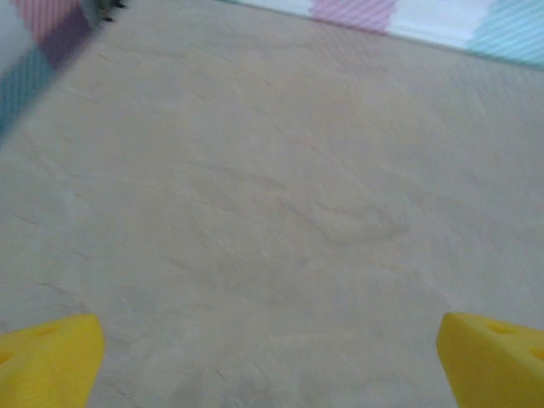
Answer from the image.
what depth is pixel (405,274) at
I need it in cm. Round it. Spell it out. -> twenty-three centimetres
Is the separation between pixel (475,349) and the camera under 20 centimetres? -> yes
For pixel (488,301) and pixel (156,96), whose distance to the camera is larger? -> pixel (156,96)
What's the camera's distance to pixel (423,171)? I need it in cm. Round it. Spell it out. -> twenty-eight centimetres
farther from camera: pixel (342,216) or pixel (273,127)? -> pixel (273,127)
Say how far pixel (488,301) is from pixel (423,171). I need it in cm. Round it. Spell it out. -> eleven centimetres
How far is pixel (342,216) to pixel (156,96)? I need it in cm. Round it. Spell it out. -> twenty centimetres
